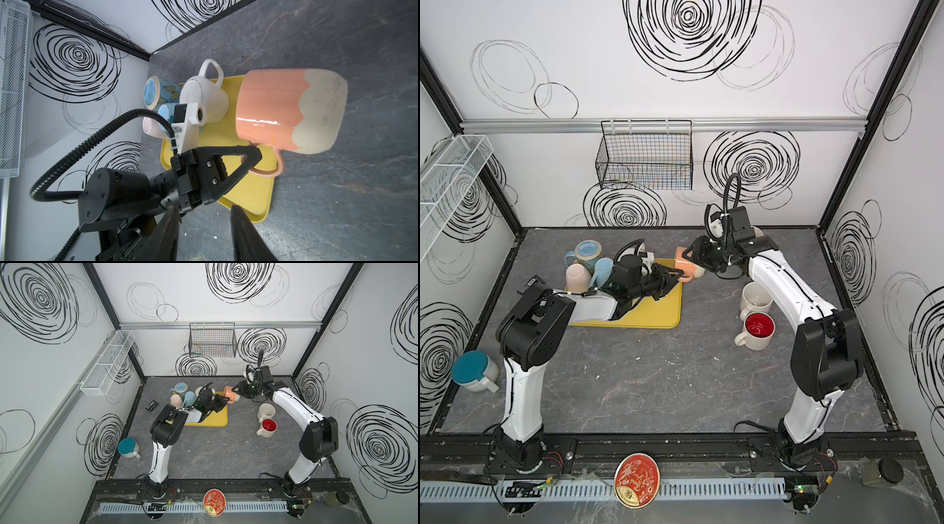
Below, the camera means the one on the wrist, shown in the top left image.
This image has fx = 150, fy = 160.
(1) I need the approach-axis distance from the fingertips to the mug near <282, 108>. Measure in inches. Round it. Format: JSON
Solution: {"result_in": 3}
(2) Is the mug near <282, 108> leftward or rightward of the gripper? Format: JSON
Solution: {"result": "right"}
